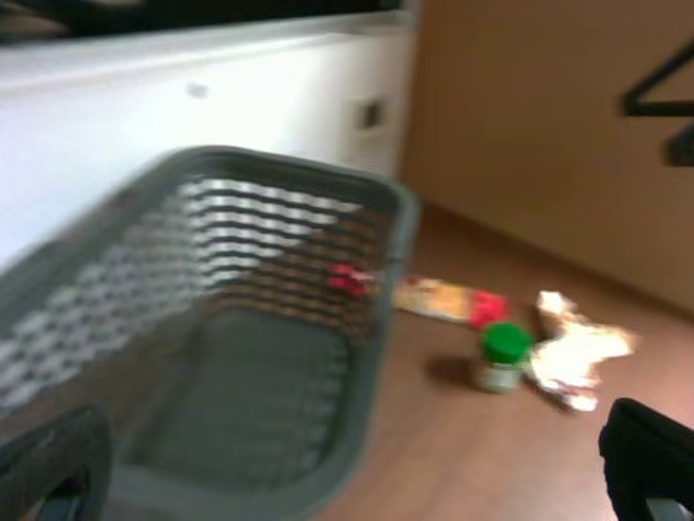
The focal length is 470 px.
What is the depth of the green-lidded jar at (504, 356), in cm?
67.4
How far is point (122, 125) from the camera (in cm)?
54.3
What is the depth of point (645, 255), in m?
0.93
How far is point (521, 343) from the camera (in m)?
0.65
